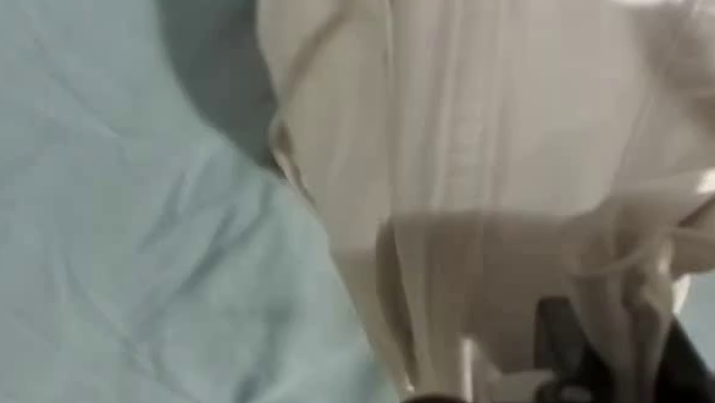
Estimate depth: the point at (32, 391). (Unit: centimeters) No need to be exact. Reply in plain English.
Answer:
That's 56 cm.
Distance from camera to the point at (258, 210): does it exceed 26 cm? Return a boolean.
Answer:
true
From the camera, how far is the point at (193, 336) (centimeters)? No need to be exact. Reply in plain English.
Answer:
Close to 54 cm.
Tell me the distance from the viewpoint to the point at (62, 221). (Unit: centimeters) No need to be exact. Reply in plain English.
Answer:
It's roughly 49 cm from the lens.
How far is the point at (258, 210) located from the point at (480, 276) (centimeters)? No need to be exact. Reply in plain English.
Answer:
Approximately 33 cm.
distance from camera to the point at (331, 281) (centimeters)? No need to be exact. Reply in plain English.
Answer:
It's 53 cm away.
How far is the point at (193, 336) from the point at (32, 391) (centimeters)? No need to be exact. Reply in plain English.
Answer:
My estimate is 11 cm.
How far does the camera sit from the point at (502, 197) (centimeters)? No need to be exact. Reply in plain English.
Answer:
Estimated at 17 cm.
